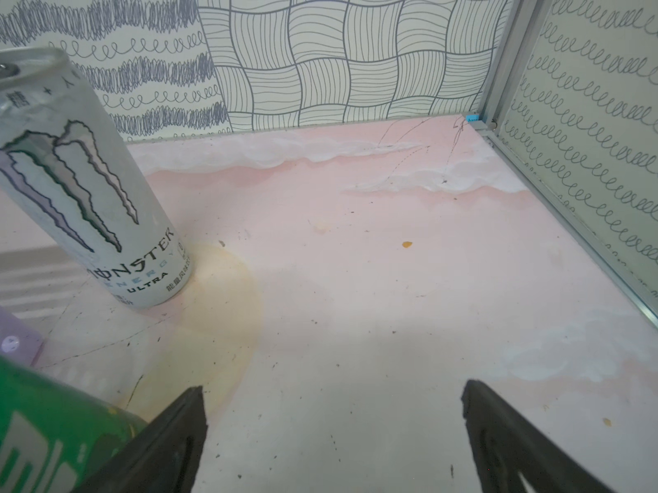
Would a move to the left bring the gripper in line with the green can?
Answer:
yes
So how far away from us is the green can in this picture? I need it in cm. Number only.
Answer:
8.2
